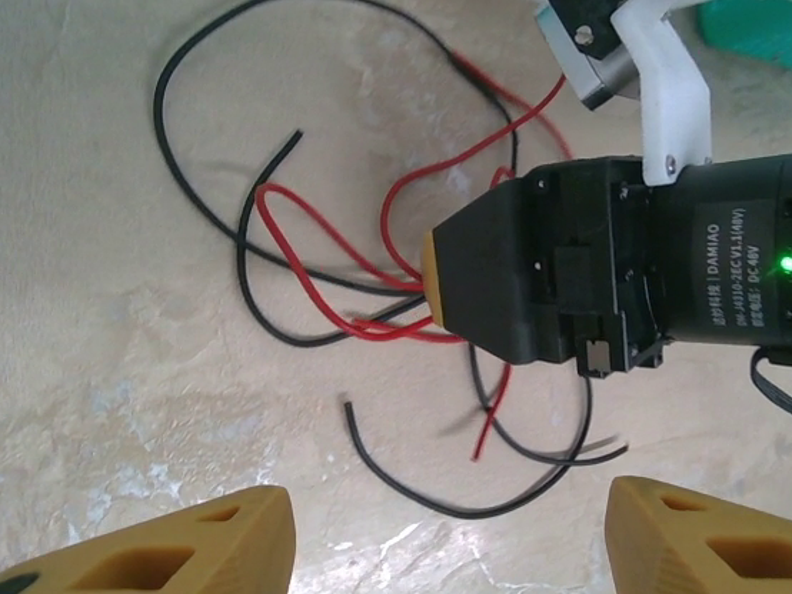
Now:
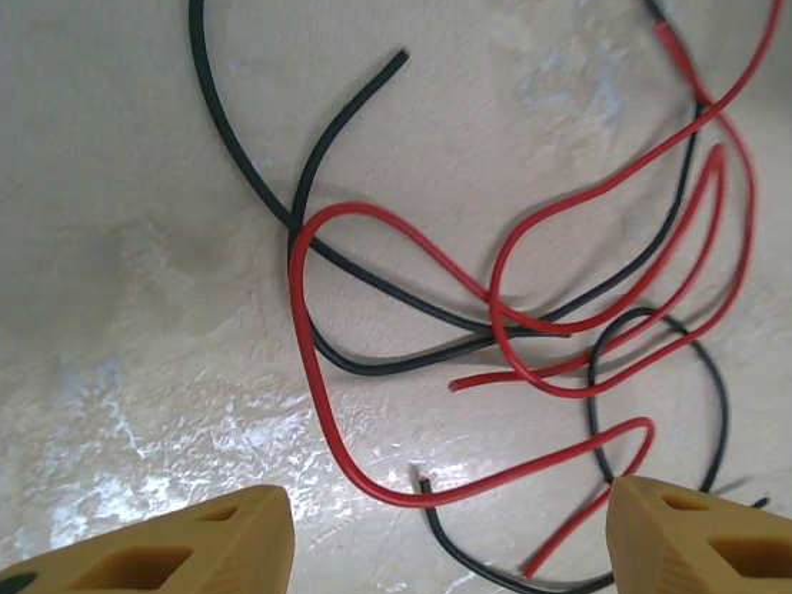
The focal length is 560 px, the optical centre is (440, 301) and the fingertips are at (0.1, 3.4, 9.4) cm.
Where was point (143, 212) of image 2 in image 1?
[143, 282]
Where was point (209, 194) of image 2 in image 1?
[185, 268]
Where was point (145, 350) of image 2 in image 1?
[147, 374]
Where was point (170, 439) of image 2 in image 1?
[167, 436]
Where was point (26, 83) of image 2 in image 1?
[67, 209]
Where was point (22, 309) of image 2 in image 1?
[65, 351]
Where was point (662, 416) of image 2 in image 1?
[541, 403]
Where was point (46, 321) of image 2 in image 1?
[81, 358]
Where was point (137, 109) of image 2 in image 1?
[136, 218]
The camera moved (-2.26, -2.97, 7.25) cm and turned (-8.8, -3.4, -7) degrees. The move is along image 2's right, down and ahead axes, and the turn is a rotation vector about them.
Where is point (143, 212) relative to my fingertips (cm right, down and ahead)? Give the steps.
In image 1: (143, 282)
Lens distortion: small
Corrected for the turn = (143, 282) rotated by (8.8, 3.4, 7) degrees = (188, 163)
Shift in y = 163 - 212 = -49 px
Pixels from centre = 163 - 301 = -138 px
Depth = (focal length * move down - pixels from centre * move ahead) / shift = (560 * (-2.97) - (-138) * 7.25) / (-49) = (-1663.2 - (-1000.5)) / (-49) = -662.7 / (-49) = 13.5 cm
Right of the camera = (x - centre x) * depth / focal length = (143 - 440) * 13.5 / 560 = -7.2 cm
Down from the camera = (y - centre y) * depth / focal length = (212 - 301) * 13.5 / 560 = -2.1 cm
From the fingertips = (right, down, depth) - fingertips = (-7.2, -2.1, 13.5) - (0.1, 3.4, 9.4) = (-7.3, -5.5, 4.1) cm
Between the fingers? no
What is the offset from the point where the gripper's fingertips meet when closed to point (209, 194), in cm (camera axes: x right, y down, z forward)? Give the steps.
In image 1: (185, 268)
Lens distortion: small
Corrected for the turn = (185, 268) rotated by (8.8, 3.4, 7) degrees = (229, 153)
Shift in y = 153 - 194 = -41 px
Pixels from centre = 153 - 301 = -148 px
Depth = (focal length * move down - pixels from centre * move ahead) / shift = (560 * (-2.97) - (-148) * 7.25) / (-41) = (-1663.2 - (-1073)) / (-41) = -590.2 / (-41) = 14.4 cm
Right of the camera = (x - centre x) * depth / focal length = (209 - 440) * 14.4 / 560 = -5.9 cm
Down from the camera = (y - centre y) * depth / focal length = (194 - 301) * 14.4 / 560 = -2.8 cm
From the fingertips = (right, down, depth) - fingertips = (-5.9, -2.8, 14.4) - (0.1, 3.4, 9.4) = (-6.0, -6.2, 5.0) cm
Between the fingers? no
